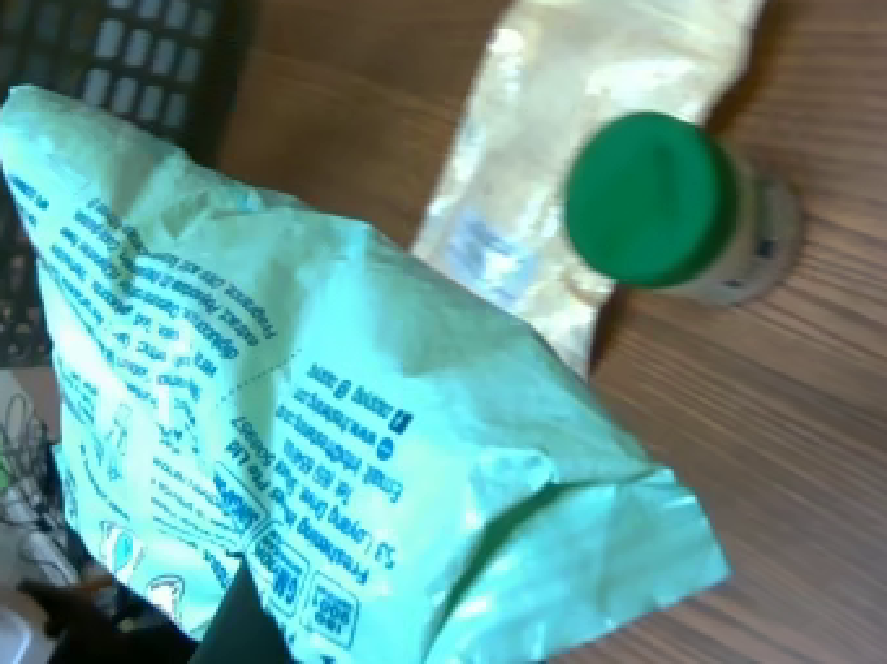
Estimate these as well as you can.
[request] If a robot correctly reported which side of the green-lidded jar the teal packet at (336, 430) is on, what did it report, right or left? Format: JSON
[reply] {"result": "left"}
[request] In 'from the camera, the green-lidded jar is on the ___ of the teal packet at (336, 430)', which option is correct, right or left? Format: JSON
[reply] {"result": "right"}
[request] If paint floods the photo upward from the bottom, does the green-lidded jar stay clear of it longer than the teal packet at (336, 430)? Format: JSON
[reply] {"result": "yes"}
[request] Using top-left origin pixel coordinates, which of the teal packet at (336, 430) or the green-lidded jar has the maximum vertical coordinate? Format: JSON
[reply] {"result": "the teal packet"}
